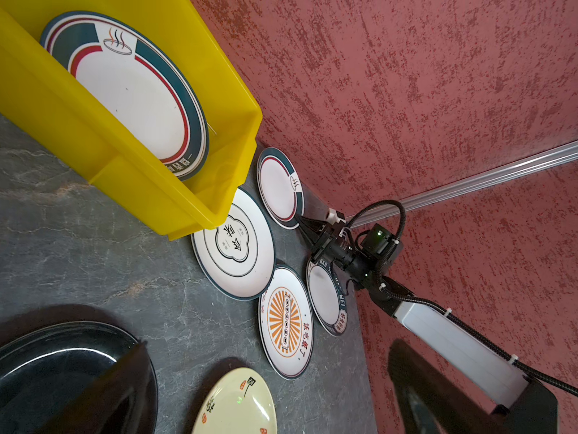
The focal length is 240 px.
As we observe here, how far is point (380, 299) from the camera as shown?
0.49 meters

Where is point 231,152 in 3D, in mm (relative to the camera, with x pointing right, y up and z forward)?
(-81, 84, 335)

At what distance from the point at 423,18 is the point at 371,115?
0.607ft

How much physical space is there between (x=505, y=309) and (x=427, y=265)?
200mm

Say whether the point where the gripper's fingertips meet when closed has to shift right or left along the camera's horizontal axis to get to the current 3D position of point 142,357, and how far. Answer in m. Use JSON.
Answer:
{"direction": "left", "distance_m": 0.045}

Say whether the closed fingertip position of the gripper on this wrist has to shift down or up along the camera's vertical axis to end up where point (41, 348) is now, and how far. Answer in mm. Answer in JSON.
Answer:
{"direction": "down", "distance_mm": 40}

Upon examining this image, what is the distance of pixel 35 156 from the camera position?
0.668 feet

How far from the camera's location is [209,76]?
36.2cm

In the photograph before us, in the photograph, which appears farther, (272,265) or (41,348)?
(272,265)

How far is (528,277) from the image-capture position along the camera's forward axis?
0.70 m

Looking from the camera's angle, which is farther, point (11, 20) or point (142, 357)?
point (11, 20)

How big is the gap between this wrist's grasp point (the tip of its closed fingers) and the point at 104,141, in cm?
20.4

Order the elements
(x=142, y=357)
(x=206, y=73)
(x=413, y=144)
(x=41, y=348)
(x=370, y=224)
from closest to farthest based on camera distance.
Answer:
(x=142, y=357), (x=41, y=348), (x=206, y=73), (x=413, y=144), (x=370, y=224)

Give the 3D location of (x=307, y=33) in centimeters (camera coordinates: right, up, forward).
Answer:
(2.9, 28.8, 41.0)

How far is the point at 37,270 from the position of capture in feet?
0.61

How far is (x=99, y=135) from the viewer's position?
185 mm

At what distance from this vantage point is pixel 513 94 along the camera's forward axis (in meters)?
0.55

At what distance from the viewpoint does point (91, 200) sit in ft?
0.77

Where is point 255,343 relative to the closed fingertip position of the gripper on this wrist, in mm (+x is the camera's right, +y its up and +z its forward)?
(-45, -136, 289)

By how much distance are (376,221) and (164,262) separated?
836 millimetres

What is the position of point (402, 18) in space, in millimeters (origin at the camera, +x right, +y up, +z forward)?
(180, 297, 404)

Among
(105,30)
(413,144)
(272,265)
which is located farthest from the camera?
(413,144)

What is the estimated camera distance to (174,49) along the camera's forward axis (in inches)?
13.29

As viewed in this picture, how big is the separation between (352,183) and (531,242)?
0.49 metres

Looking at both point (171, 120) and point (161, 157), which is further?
point (171, 120)

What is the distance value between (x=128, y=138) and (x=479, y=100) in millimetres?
677

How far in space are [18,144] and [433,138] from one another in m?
0.77
